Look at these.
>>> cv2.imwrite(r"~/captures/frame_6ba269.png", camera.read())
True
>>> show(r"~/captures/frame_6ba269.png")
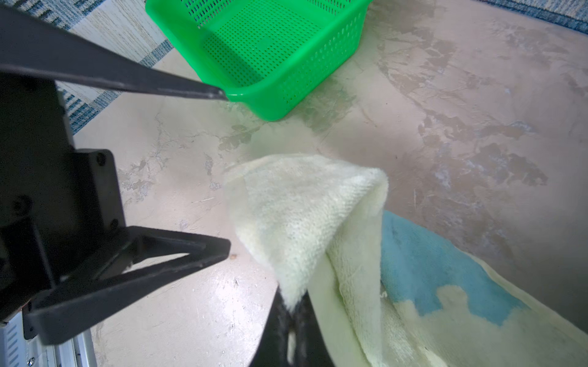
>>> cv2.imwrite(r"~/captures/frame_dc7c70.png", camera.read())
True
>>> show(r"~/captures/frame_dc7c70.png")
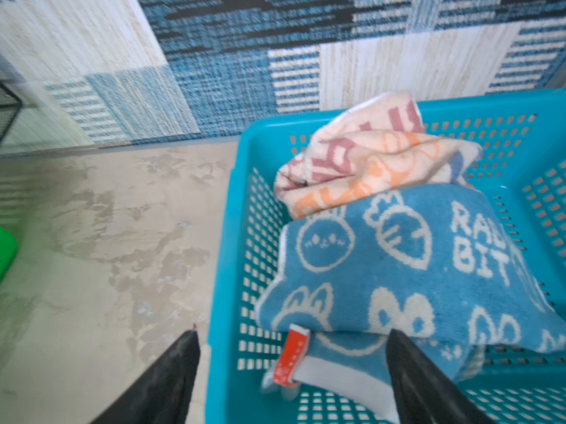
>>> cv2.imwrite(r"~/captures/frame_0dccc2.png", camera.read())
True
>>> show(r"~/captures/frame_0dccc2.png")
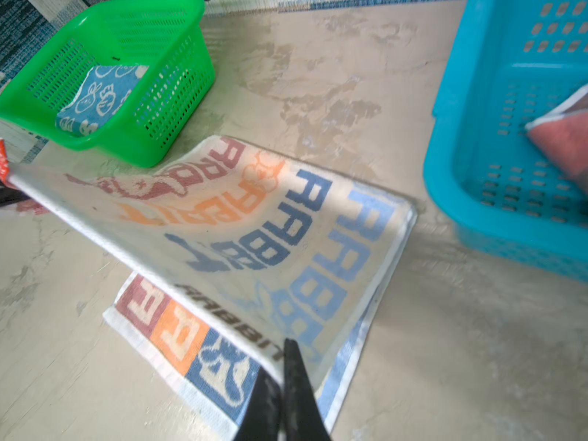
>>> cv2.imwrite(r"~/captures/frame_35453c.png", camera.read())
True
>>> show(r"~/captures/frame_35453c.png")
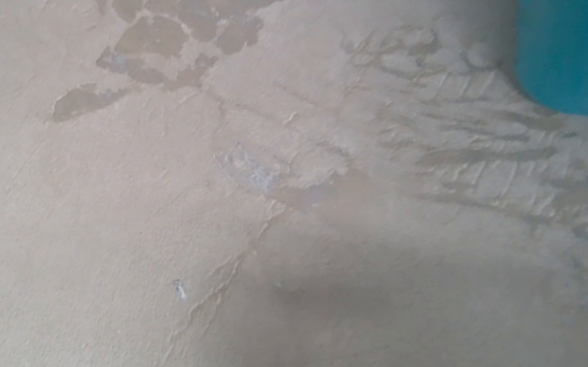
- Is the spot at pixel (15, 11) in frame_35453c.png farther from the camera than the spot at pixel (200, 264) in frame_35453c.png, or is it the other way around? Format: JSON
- {"estimate": "spot at pixel (15, 11) in frame_35453c.png"}
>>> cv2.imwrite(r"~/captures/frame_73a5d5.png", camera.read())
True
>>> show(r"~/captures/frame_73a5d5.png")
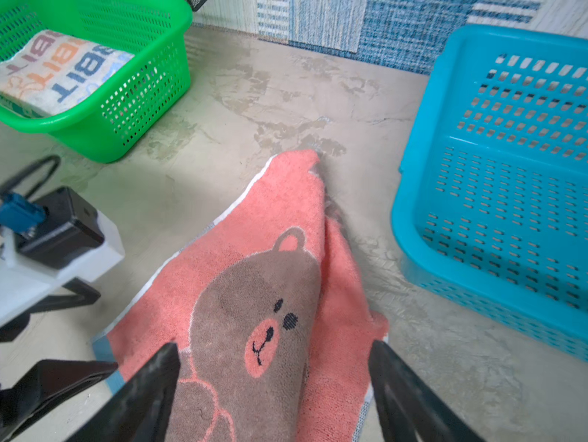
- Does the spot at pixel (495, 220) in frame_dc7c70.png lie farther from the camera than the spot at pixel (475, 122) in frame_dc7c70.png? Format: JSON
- {"estimate": false}
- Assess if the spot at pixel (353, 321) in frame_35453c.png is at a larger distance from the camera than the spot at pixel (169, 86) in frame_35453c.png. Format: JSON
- {"estimate": false}
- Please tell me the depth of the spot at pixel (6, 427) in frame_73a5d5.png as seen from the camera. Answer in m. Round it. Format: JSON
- {"estimate_m": 0.13}
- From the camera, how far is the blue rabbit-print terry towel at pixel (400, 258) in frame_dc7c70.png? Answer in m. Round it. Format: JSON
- {"estimate_m": 0.16}
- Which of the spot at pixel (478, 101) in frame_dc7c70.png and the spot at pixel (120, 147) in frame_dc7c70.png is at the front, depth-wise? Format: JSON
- {"estimate": "spot at pixel (478, 101) in frame_dc7c70.png"}
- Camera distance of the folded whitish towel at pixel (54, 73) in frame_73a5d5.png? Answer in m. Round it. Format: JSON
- {"estimate_m": 0.34}
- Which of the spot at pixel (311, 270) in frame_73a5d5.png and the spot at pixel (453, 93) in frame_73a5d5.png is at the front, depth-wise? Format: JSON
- {"estimate": "spot at pixel (311, 270) in frame_73a5d5.png"}
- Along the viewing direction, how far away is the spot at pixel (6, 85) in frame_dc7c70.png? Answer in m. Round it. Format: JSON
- {"estimate_m": 0.37}
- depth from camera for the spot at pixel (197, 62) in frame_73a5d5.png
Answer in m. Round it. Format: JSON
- {"estimate_m": 0.43}
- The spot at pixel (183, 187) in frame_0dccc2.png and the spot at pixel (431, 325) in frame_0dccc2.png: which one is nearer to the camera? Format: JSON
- {"estimate": "spot at pixel (431, 325) in frame_0dccc2.png"}
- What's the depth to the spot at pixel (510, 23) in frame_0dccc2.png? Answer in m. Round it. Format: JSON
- {"estimate_m": 0.23}
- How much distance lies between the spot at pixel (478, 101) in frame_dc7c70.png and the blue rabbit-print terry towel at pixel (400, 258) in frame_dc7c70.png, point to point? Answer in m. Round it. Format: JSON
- {"estimate_m": 0.19}
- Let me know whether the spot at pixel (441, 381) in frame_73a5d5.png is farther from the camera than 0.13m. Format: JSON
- {"estimate": true}
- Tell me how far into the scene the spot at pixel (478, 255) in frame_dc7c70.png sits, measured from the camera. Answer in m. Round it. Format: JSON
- {"estimate_m": 0.16}
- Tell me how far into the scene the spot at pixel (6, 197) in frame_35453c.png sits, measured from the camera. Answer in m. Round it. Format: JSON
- {"estimate_m": 0.16}
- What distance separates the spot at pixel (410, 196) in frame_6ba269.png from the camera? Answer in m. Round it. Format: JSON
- {"estimate_m": 0.24}
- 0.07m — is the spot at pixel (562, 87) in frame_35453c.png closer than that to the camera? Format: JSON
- {"estimate": false}
